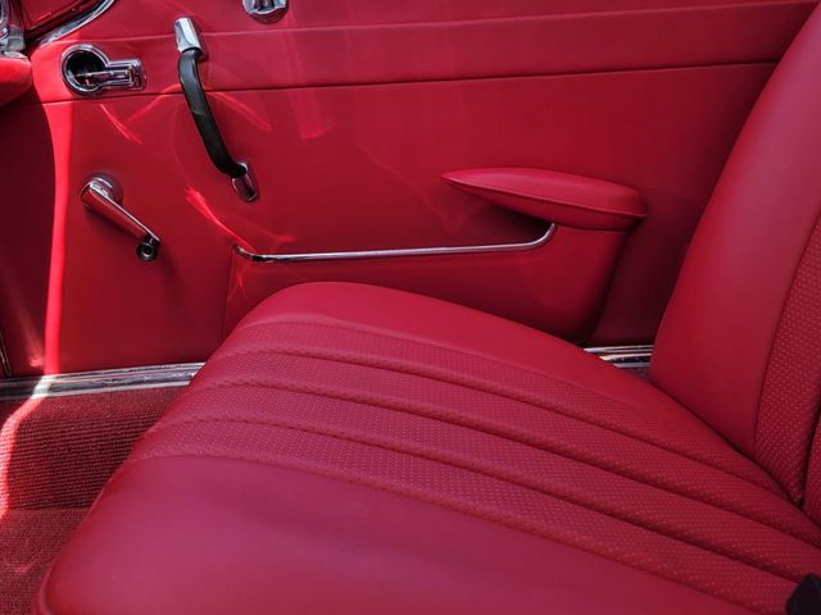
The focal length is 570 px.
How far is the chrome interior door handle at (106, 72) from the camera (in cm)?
75.3
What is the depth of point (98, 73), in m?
0.741
